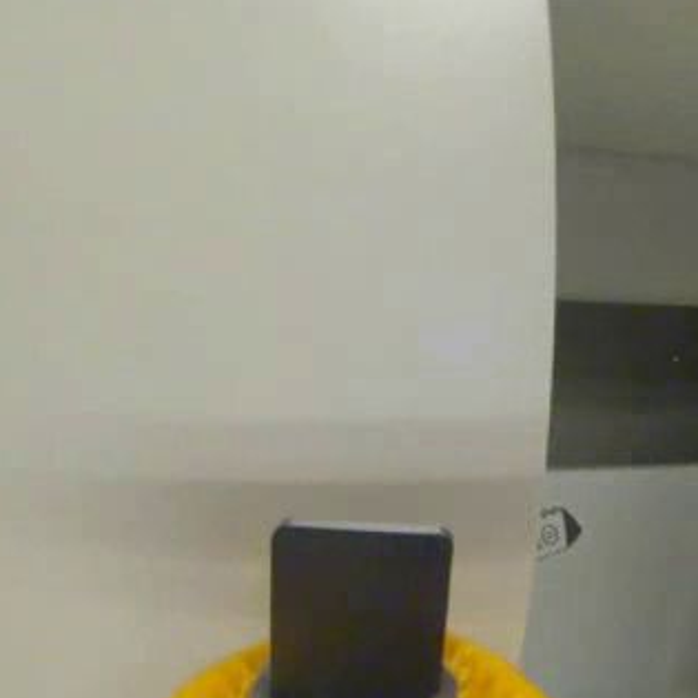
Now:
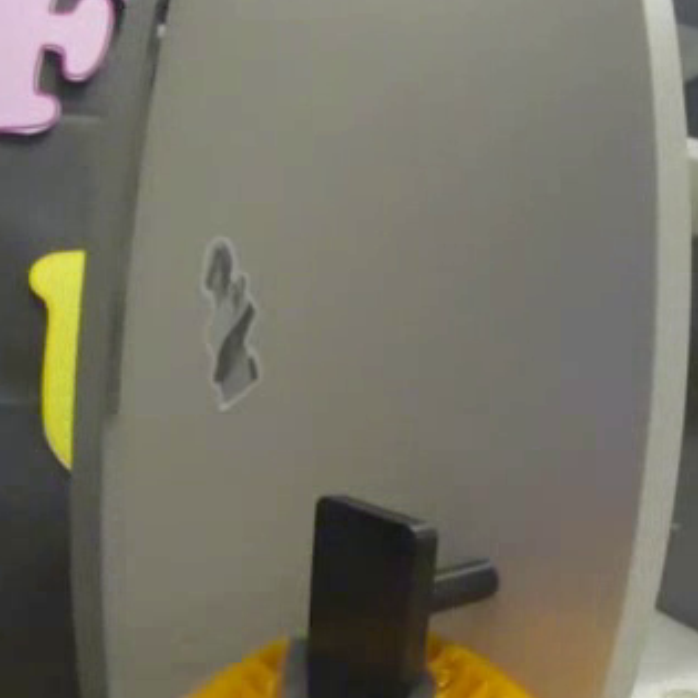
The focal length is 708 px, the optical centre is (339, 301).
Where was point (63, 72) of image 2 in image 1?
hidden
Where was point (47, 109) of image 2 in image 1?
hidden
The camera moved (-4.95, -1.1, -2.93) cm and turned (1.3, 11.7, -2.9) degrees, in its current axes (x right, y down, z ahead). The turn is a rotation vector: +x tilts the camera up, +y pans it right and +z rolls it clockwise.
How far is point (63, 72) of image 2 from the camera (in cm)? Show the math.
Match in image 1: hidden, so can't triangulate
Depth ≈ 68.1 cm
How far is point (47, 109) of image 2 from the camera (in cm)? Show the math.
Match in image 1: hidden, so can't triangulate
Depth ≈ 67.5 cm
